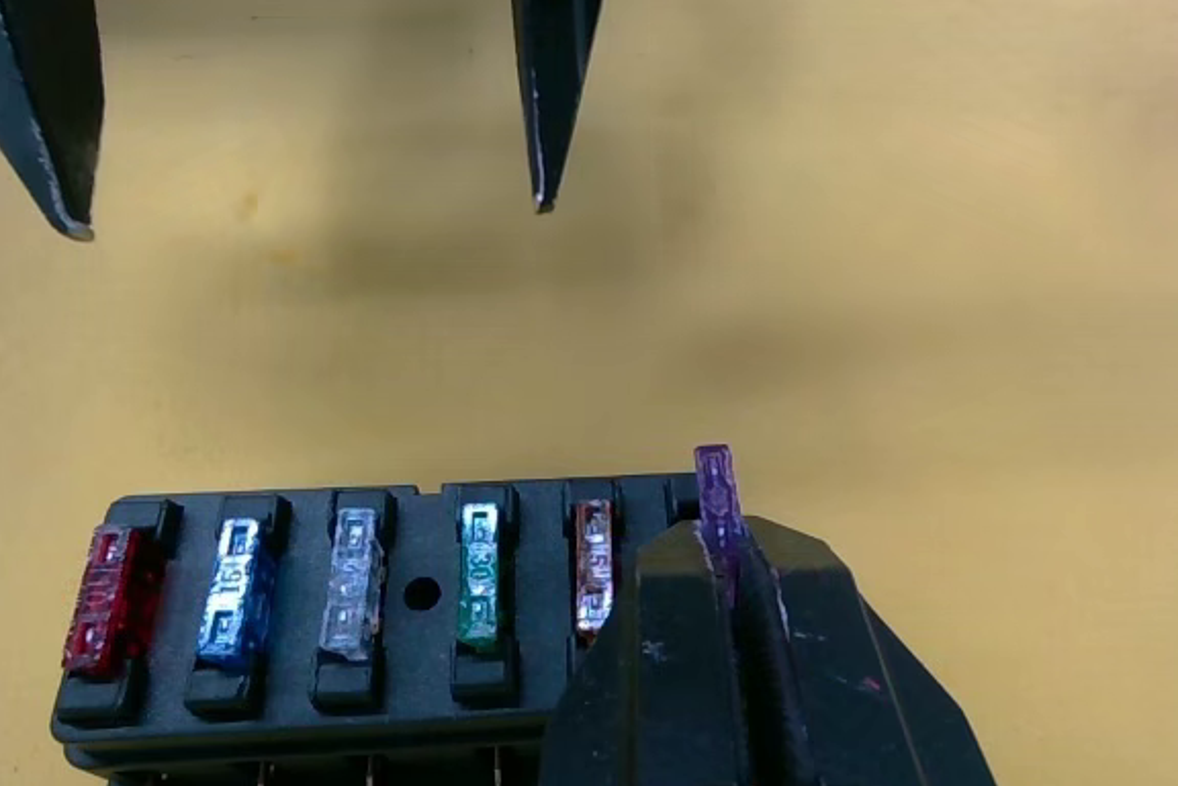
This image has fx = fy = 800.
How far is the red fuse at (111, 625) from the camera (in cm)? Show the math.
Physical span ≈ 2.1 cm
Opposite edges: (98, 678), (136, 528)
Span in pixels = √((136 − 98)² + (678 − 528)²) = 155 px
Distance = focal length × physical span / span in pixels = 800 × 2.1 / 155 = 10.8 cm
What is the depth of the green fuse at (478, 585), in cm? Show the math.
Physical span ≈ 2.1 cm
Opposite edges: (478, 504), (478, 651)
Span in pixels = 651 − 504 = 147 px
Distance = focal length × physical span / span in pixels = 800 × 2.1 / 147 = 11.4 cm
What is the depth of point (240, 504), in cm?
11.8
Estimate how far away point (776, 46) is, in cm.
21.0
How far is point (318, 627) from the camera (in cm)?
11.2
